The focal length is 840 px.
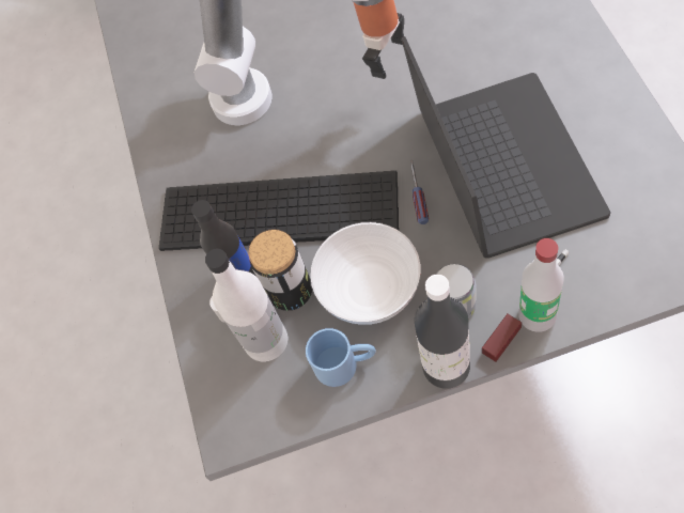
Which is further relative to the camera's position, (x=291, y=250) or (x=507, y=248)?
(x=507, y=248)

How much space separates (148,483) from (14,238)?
0.923 m

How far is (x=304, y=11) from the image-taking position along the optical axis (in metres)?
1.739

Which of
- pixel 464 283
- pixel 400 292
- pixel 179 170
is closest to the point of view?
pixel 464 283

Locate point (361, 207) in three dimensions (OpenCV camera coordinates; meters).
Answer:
(0.035, -0.086, 1.480)

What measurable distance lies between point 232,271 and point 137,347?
126.9 cm

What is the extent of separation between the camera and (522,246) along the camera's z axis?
140.9 centimetres

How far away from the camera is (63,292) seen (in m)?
2.464

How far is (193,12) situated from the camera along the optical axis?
1.785 m

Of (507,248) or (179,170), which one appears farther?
(179,170)

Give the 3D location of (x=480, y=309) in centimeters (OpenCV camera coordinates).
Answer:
(22.8, 8.7, 137.3)

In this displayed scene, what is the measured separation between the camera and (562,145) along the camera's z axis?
1480 mm

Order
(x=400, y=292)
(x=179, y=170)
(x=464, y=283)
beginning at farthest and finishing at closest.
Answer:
(x=179, y=170) → (x=400, y=292) → (x=464, y=283)

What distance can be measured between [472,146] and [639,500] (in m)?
1.007

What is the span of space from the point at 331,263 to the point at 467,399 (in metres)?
0.863

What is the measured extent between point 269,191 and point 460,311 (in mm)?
513

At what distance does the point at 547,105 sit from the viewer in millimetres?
1525

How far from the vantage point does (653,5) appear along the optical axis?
8.629 ft

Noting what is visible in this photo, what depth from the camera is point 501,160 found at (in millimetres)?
1485

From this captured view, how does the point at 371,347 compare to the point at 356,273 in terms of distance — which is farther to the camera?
the point at 356,273

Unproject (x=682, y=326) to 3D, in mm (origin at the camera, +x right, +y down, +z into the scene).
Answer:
(872, 179, 2139)

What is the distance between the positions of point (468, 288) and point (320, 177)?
1.255 ft

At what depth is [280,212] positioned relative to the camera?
58.97 inches
